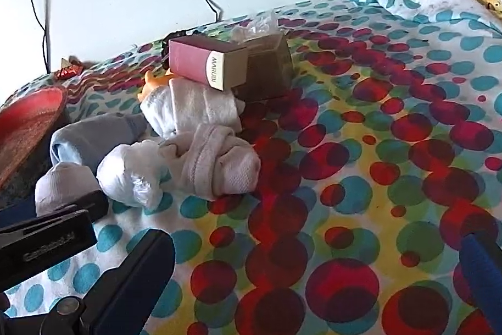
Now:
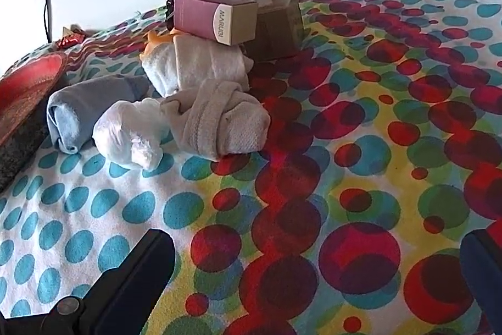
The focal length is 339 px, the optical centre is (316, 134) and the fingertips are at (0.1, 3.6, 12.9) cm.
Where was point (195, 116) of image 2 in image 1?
[192, 160]
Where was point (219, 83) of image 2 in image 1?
[214, 127]
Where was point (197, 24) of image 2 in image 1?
[192, 69]
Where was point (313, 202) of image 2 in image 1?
[301, 239]
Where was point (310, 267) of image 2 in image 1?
[298, 299]
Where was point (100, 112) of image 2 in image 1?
[102, 152]
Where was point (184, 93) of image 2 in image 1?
[181, 137]
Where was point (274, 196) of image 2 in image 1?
[265, 233]
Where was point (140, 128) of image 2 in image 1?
[141, 171]
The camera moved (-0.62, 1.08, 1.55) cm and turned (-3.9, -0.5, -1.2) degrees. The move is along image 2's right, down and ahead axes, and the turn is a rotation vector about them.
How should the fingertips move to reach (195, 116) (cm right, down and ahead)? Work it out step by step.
Same point in image 1: (192, 160)
Lens distortion: too large to triangulate
Depth by eye ≈ 18.0 cm
Right of the camera ≈ -6.8 cm
Down from the camera ≈ -1.0 cm
Offset = (right, down, depth) − fingertips = (-6.8, -1.0, 18.0) − (0.1, 3.6, 12.9) = (-6.9, -4.6, 5.1) cm
Would closing now pinch that exact spot? no
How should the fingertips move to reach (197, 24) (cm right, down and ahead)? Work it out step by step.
Same point in image 1: (192, 69)
Lens distortion: too large to triangulate
Depth by eye ≈ 22.3 cm
Right of the camera ≈ -8.5 cm
Down from the camera ≈ -7.9 cm
Offset = (right, down, depth) − fingertips = (-8.5, -7.9, 22.3) − (0.1, 3.6, 12.9) = (-8.6, -11.5, 9.4) cm
Would closing now pinch that exact spot? no
